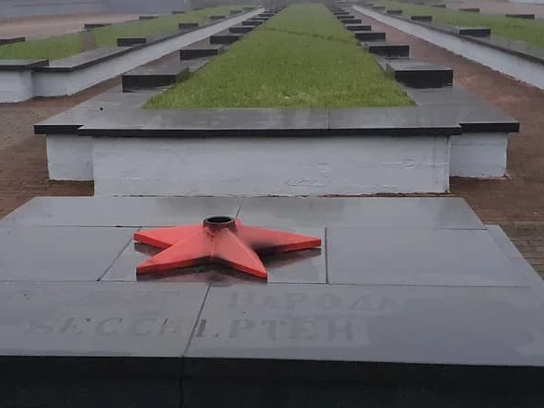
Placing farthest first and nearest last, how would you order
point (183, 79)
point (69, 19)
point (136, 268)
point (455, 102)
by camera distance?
1. point (69, 19)
2. point (183, 79)
3. point (455, 102)
4. point (136, 268)

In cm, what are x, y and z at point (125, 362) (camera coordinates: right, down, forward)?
(-46, 50, 274)

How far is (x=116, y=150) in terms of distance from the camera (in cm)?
748

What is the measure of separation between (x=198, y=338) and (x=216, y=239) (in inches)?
36.3

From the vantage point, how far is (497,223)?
670cm

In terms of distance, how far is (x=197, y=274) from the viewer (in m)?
3.57

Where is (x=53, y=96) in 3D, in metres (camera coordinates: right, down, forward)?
(-3.79, -1.86, 15.00)

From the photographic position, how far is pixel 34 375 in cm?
280

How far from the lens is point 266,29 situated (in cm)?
2472

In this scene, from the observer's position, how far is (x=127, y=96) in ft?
31.6

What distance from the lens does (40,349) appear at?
2776mm

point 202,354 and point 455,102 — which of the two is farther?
point 455,102

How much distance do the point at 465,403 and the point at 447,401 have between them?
2.3 inches

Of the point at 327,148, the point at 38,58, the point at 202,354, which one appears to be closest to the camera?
the point at 202,354

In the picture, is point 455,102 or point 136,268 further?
point 455,102

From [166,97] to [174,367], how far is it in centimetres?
689

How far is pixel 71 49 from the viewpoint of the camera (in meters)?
18.4

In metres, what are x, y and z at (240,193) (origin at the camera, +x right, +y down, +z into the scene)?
(-0.28, -0.09, 7.48)

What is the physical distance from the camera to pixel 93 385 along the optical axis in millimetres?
2812

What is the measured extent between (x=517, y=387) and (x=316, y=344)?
2.09ft

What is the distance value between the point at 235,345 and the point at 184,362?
0.58ft

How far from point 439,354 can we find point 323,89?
7380 millimetres
